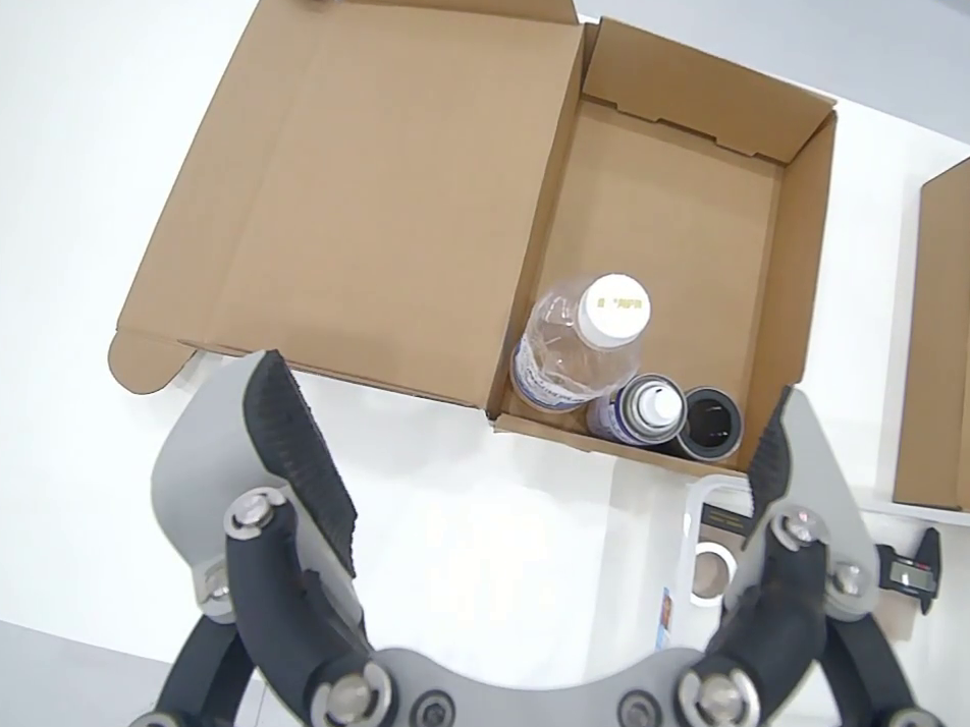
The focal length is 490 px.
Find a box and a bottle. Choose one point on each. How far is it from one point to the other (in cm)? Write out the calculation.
Box: at (418, 145), depth ≈ 35.5 cm
Bottle: at (572, 350), depth ≈ 25.2 cm
Gap across the image ≈ 19.1 cm
Depth gap = 35.5 − 25.2 = 10.3 cm
Total distance = √(gap across the image² + depth gap²) = √(19.1² + 10.3²) = 21.7 cm
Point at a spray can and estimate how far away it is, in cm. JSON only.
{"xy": [644, 413], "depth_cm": 29.9}
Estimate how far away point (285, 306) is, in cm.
33.4
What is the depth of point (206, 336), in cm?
33.4
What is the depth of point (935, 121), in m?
1.545
